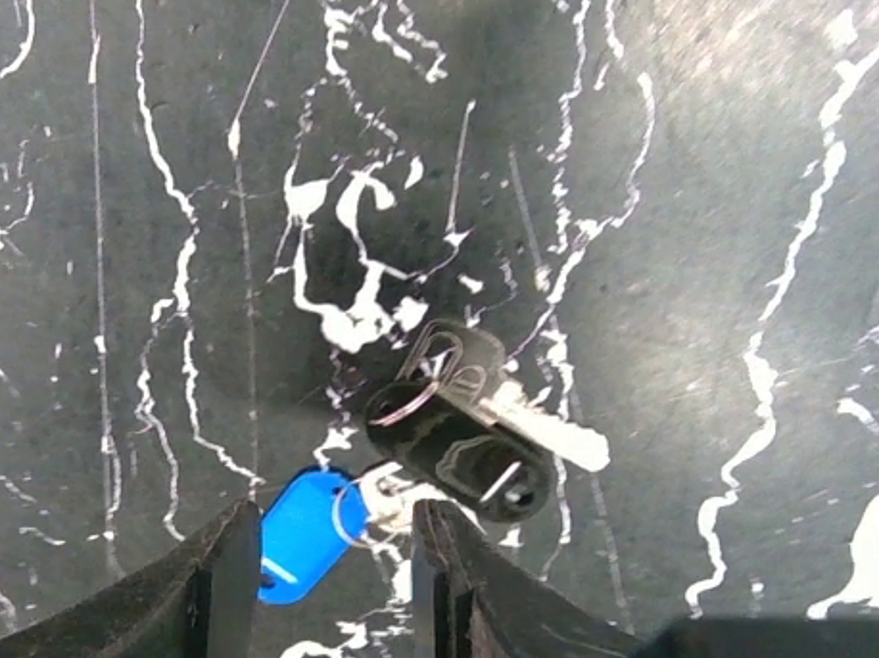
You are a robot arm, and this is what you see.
### How far is the blue key at (304, 545) laterally from where the fingertips are (mm)? Use signs: + is right.
-10

### How far does the arm still need to advance before the fingertips are even with the blue key at (304, 545) (mm)?
21

